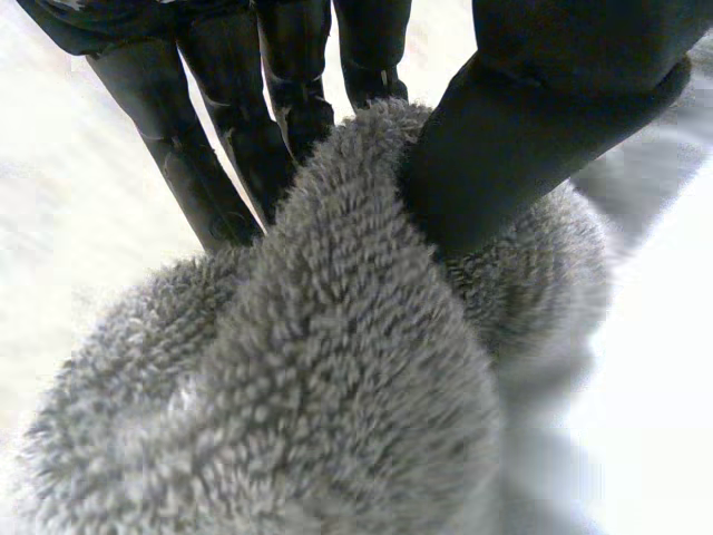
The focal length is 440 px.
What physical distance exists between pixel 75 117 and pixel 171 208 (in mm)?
153

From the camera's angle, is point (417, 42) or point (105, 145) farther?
point (417, 42)

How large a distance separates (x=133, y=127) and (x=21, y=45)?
0.452 feet

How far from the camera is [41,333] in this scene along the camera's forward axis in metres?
0.527

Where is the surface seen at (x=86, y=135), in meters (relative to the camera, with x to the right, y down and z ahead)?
(-0.338, -0.170, 0.541)

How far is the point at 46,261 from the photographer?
1.724 feet

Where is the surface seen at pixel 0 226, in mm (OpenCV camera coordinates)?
(-414, -52, 502)

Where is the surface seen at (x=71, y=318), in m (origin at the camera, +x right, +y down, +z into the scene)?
(-0.357, 0.059, 0.542)

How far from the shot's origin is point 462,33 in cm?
84.3

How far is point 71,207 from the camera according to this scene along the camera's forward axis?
53.7 cm

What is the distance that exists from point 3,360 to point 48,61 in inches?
14.11

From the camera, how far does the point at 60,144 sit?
20.79 inches

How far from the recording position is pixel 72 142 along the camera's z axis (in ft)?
1.751

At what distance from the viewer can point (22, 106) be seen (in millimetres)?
508

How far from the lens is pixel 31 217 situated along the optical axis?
51.7cm

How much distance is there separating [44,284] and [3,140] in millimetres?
171

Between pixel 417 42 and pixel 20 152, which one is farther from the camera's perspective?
pixel 417 42

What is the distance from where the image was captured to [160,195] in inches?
23.15

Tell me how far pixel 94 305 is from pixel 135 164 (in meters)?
0.191

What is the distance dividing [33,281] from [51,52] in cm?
27.5
